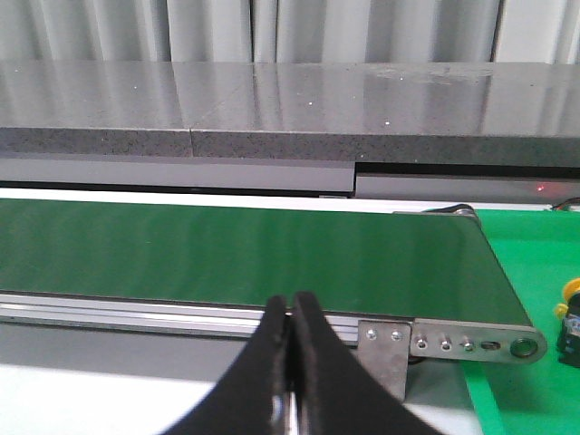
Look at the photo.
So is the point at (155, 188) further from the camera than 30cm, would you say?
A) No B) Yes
B)
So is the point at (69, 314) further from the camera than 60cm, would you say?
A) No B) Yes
A)
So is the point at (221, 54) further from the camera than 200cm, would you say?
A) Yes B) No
B)
